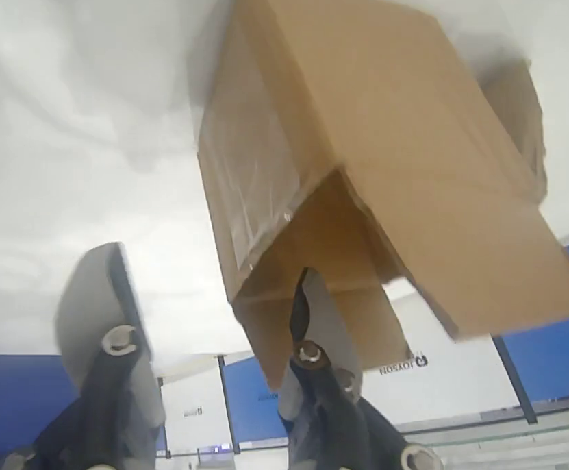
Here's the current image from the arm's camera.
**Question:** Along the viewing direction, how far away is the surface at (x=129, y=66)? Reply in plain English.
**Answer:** About 12 cm from the camera.

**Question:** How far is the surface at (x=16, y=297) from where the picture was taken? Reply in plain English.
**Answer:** Estimated at 24 cm.

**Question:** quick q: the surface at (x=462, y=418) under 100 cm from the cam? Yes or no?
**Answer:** no

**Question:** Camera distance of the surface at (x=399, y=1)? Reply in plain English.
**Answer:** About 14 cm from the camera.

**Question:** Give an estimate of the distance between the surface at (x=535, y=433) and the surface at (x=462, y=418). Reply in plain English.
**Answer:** About 262 cm, straight-line.

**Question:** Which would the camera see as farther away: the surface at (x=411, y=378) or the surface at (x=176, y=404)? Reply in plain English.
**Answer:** The surface at (x=176, y=404) is deeper.

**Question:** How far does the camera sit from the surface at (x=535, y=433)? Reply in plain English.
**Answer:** Around 414 cm.

